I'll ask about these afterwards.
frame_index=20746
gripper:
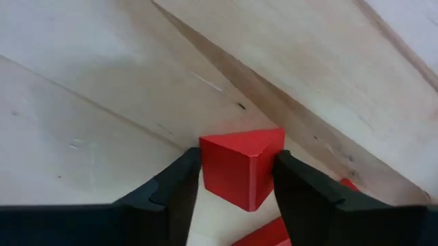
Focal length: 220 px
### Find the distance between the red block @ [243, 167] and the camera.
3.4 in

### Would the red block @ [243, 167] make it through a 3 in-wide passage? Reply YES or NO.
YES

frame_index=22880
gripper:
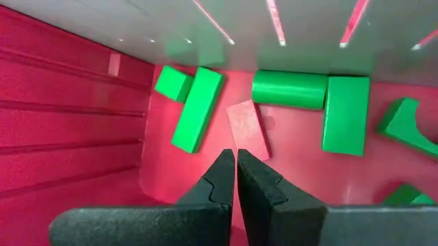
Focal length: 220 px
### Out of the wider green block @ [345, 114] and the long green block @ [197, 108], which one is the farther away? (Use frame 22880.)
the long green block

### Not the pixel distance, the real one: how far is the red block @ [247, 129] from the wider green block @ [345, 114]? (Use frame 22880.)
3.4 in

